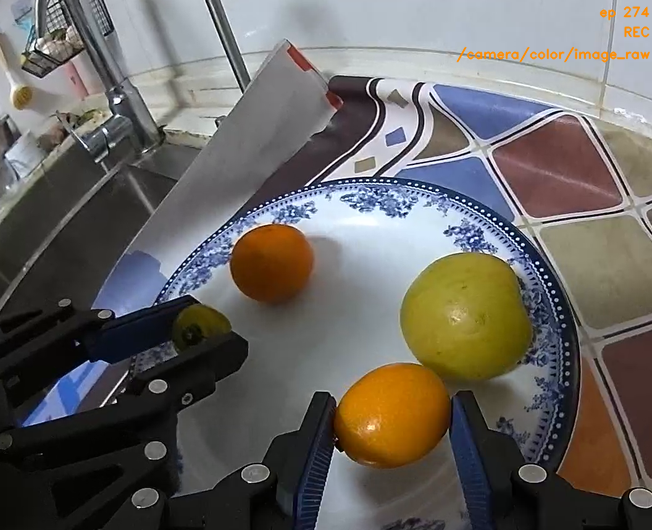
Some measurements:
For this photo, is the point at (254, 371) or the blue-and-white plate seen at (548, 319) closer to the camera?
blue-and-white plate seen at (548, 319)
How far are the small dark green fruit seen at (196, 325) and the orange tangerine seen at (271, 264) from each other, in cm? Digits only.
4.6
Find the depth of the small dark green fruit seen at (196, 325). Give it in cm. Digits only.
15.8
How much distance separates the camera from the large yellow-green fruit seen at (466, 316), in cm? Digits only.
12.0
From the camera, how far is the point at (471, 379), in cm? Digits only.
12.9
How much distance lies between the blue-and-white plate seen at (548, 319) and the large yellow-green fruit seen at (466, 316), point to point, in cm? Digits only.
5.1
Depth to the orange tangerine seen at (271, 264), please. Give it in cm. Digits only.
17.9
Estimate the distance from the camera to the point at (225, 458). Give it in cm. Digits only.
15.0
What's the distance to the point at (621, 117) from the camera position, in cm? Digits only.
16.9
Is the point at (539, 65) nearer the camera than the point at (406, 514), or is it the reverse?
point at (406, 514)
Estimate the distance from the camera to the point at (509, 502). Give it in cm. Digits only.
6.0
